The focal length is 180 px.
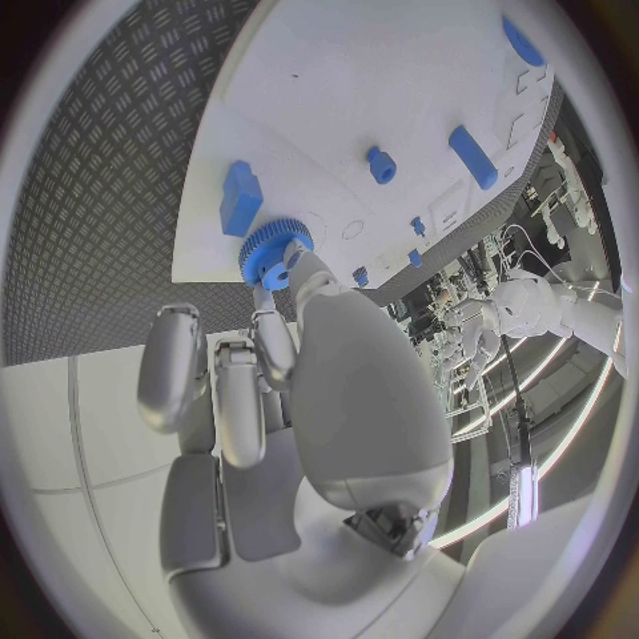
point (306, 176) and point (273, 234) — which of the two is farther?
point (273, 234)

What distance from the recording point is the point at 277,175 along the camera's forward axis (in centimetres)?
8.7

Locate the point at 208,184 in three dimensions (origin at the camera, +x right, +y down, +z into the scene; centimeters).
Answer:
(-5.4, -5.6, 7.3)

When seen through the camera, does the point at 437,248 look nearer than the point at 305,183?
No

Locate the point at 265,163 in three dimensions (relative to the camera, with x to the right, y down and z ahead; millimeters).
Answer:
(-25, -65, 78)

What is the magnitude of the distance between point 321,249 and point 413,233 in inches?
6.00

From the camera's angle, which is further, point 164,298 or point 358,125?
point 164,298

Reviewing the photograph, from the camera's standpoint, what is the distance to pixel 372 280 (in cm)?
33.6

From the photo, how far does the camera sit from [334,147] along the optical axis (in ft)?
0.24

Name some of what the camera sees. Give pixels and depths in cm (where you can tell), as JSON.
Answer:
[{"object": "gear", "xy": [276, 254]}, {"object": "blue block", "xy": [241, 199], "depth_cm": 6.4}]

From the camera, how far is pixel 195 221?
0.286 feet

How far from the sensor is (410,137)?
0.261 ft

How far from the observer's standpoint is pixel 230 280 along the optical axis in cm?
15.4

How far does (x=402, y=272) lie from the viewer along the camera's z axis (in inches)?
15.38

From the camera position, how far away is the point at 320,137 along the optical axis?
6.6 cm

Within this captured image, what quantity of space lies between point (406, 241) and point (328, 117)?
229 mm

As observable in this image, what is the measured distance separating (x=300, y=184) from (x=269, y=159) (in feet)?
0.09

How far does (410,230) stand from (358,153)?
0.575 ft
